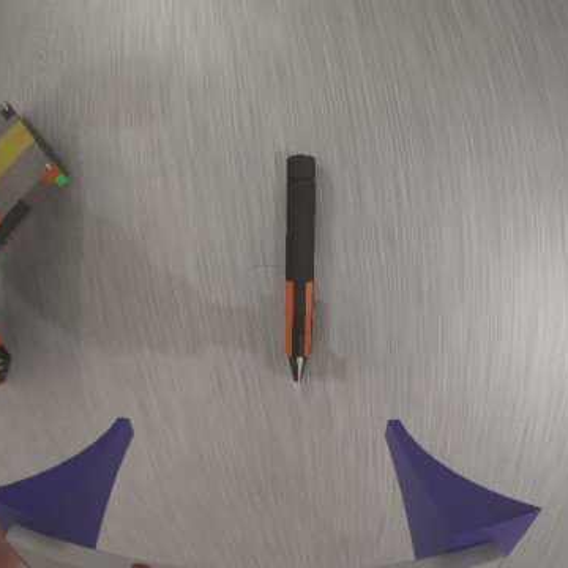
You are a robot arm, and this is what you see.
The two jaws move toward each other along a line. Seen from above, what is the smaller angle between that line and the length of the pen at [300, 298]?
89 degrees.
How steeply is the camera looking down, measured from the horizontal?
71 degrees.
